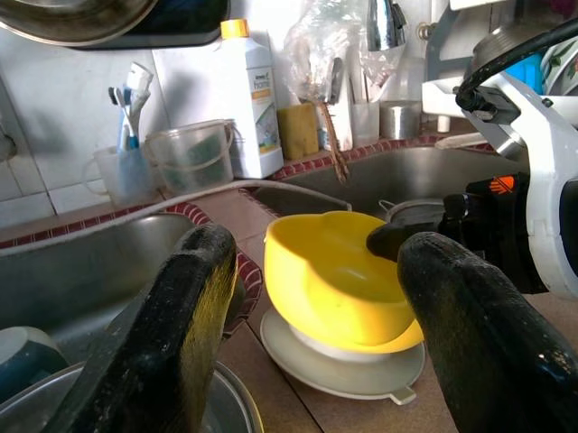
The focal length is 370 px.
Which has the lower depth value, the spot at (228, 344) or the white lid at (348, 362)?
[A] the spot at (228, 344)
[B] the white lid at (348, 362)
B
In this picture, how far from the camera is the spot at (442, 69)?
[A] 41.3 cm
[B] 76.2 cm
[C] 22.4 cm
B
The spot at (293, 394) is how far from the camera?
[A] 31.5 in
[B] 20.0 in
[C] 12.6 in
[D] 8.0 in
D
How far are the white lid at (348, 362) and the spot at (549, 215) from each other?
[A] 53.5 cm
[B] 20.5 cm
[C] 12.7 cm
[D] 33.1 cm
C
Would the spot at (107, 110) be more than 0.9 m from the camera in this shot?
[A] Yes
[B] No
B
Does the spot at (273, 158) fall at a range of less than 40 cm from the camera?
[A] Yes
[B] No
B
